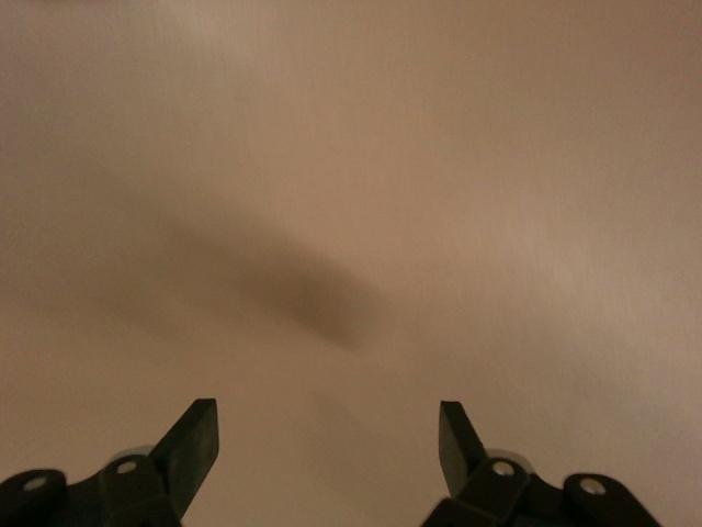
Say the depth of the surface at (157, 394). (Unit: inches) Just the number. 8.7
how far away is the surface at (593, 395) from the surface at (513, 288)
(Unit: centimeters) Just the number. 7.5
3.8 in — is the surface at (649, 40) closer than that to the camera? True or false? False.
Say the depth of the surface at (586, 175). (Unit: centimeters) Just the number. 19.7
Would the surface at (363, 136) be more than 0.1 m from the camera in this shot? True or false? True.
